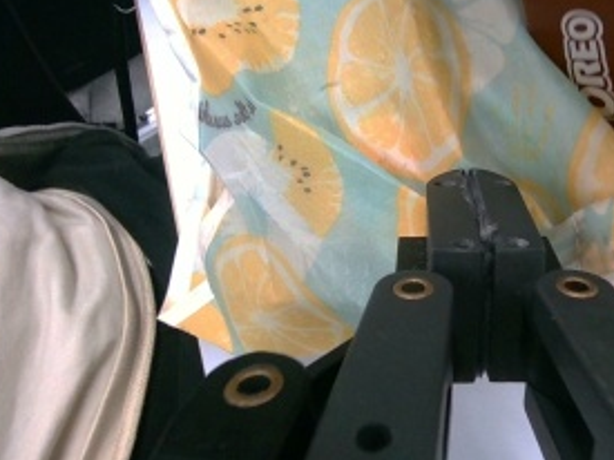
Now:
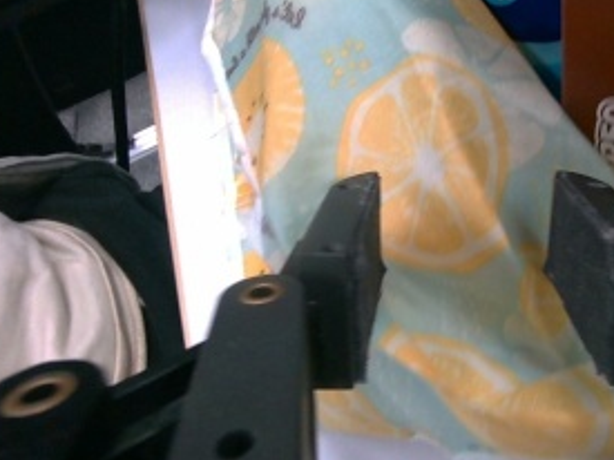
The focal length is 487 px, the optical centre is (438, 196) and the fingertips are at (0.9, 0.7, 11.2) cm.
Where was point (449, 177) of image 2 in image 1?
[416, 83]
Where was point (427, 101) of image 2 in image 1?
[401, 7]
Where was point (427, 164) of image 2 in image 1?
[402, 70]
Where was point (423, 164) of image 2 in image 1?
[400, 71]
